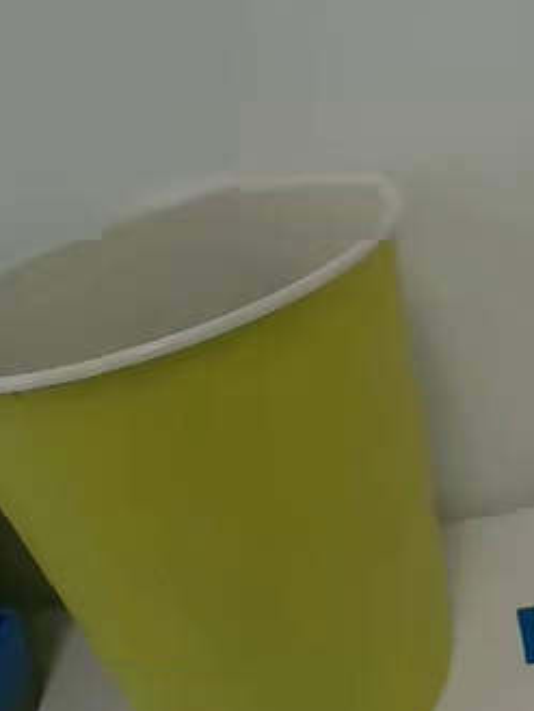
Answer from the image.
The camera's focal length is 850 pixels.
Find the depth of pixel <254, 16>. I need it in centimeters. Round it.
40 centimeters
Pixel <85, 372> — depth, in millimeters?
261 millimeters
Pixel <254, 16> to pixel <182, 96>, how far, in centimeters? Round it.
5 centimeters
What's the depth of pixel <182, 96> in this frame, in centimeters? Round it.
42 centimeters
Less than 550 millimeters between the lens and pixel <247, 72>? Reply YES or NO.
YES
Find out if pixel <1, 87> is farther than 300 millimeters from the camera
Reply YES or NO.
YES
